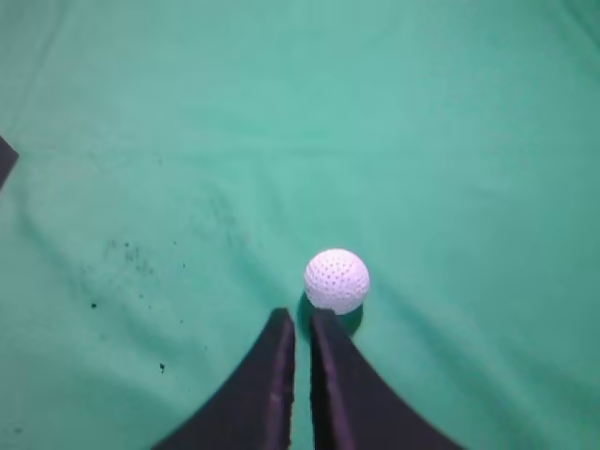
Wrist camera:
Find the left/right offset of the small white dimpled ball at x=337, y=280 relative to the tips of the gripper. Answer: Right 1.0in
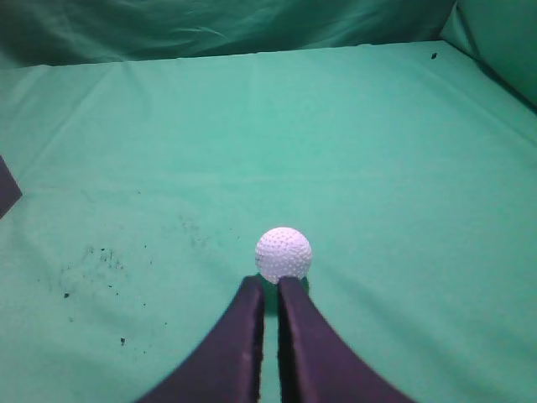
Find the left/right offset of the ball at x=284, y=254 relative to the tips of the gripper. Answer: Right 0.6in
